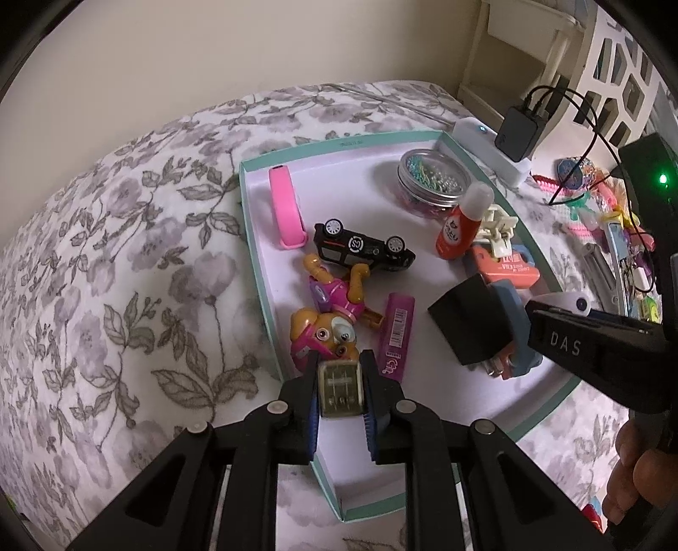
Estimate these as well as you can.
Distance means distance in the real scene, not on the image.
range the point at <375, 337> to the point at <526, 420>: 13.5 centimetres
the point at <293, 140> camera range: 27.3 centimetres
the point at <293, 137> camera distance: 27.6 centimetres
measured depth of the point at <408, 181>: 20.2 centimetres
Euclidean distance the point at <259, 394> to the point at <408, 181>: 20.3 centimetres
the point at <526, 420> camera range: 13.7 centimetres
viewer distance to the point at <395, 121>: 29.7 centimetres
